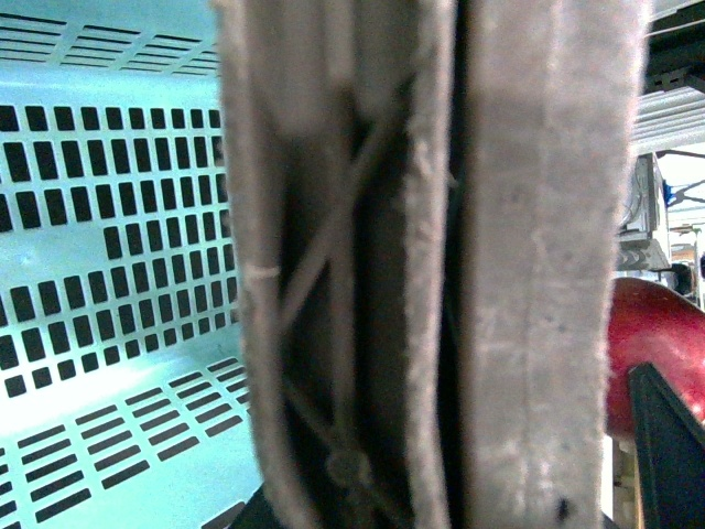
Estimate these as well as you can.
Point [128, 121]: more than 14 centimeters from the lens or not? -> Yes.
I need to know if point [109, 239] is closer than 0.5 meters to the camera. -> Yes.
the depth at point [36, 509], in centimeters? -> 21.7
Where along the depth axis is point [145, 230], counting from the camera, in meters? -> 0.286
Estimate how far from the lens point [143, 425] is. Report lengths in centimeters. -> 27.3
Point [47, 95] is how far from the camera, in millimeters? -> 232
